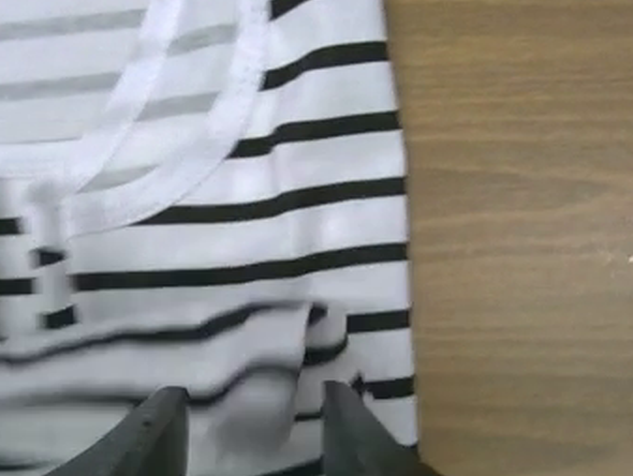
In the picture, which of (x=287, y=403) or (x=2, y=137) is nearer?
(x=287, y=403)

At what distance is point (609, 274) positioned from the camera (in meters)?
0.207

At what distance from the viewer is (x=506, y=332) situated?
0.208 metres

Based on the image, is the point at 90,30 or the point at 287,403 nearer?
the point at 287,403

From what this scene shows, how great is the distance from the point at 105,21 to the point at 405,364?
13.4 centimetres

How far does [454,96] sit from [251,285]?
0.078 metres

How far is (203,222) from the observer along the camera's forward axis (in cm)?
21.5

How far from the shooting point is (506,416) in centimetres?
20.6

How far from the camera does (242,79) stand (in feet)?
0.703

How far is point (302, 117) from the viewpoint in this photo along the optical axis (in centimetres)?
21.1

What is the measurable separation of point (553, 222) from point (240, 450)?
0.350ft

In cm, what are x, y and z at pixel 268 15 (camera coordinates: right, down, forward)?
(-1.3, -6.1, 21.0)

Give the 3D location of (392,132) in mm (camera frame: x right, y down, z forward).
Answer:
(21, -29, 208)

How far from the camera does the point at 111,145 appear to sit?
0.218 meters

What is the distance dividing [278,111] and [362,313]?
0.062 m

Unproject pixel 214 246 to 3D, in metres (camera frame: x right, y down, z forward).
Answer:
(-0.030, 0.003, 0.214)

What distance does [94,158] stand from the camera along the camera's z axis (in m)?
0.219

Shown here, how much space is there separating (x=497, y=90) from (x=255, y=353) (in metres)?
0.099

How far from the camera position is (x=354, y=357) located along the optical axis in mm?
207

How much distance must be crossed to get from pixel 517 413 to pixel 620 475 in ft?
0.106
